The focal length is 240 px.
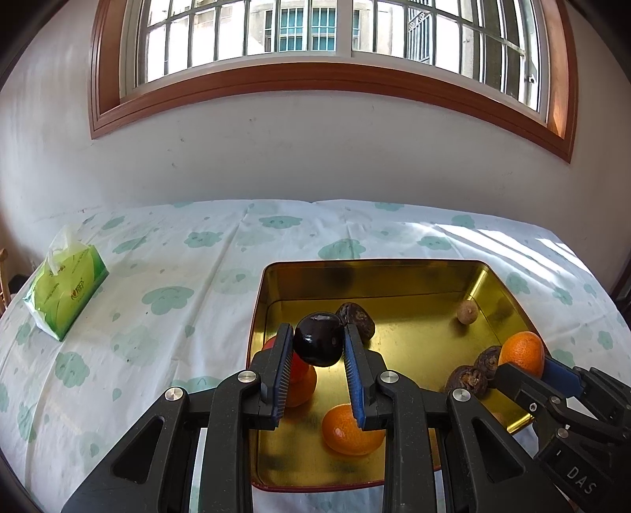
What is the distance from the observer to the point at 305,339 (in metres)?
0.110

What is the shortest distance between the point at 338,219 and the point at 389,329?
0.216 meters

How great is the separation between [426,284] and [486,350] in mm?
95

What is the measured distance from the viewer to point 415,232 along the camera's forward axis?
0.367 meters

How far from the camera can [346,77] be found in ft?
1.286

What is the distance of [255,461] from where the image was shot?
0.384 ft

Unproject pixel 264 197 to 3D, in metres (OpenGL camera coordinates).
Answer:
(-0.131, 0.172, -0.571)

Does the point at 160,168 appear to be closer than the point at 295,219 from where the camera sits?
No

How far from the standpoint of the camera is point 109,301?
0.221m

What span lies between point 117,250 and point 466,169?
77.6 cm

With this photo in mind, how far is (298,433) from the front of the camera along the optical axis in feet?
0.454

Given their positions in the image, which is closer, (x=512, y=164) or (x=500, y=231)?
(x=500, y=231)

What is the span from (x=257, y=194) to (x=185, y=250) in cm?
30.2

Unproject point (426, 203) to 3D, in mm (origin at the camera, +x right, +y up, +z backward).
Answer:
(279, 164, -560)

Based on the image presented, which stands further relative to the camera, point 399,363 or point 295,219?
point 295,219

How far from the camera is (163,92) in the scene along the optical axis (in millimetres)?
386

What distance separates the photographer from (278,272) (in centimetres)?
21.5

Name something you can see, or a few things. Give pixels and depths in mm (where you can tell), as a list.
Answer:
- dark plum (320, 338): 108 mm
- green tissue pack (64, 291)
- gold tin tray (371, 264): 219 mm
- red fruit (299, 369): 135 mm
